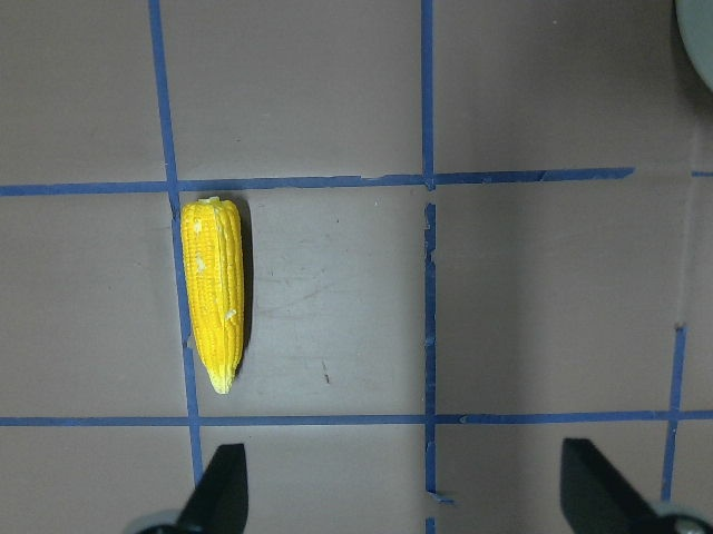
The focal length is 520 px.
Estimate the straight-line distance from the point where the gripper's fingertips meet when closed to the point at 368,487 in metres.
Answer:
0.414

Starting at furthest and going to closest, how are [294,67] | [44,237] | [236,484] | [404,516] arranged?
[404,516] → [44,237] → [294,67] → [236,484]

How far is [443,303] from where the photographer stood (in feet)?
1.630

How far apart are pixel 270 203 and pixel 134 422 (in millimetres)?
270

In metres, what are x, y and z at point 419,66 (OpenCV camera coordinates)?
(0.053, -0.179, 0.455)

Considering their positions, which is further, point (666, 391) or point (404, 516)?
point (404, 516)

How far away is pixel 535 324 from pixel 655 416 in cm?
15.7

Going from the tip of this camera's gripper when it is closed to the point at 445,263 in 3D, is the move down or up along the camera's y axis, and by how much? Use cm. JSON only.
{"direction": "up", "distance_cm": 6.3}

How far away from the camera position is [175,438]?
53.4 cm

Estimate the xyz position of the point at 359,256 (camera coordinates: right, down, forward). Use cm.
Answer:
(0.0, -1.2, 49.1)

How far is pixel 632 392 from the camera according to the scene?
0.508 metres

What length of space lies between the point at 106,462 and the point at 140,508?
0.207 feet

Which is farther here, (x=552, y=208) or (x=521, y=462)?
(x=521, y=462)

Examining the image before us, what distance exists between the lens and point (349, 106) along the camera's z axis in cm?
46.4

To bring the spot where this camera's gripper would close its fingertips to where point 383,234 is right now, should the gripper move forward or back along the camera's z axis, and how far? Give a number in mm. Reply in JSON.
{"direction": "forward", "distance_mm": 325}

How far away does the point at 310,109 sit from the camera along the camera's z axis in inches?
18.33

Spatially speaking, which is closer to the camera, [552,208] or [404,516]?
[552,208]

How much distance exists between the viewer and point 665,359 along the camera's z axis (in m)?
0.501

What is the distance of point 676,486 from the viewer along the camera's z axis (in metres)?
0.526

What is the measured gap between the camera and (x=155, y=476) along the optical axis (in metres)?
0.542

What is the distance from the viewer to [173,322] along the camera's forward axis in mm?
510

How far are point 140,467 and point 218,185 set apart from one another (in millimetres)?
309

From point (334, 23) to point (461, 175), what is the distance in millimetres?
174

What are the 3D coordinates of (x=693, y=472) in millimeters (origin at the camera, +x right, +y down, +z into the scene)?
(340, 207, 523)

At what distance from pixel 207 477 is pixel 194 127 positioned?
40.7cm

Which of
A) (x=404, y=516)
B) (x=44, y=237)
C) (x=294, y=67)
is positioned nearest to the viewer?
(x=294, y=67)

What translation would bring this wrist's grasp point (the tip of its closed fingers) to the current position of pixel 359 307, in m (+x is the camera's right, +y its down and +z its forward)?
(-0.013, -0.020, 0.340)
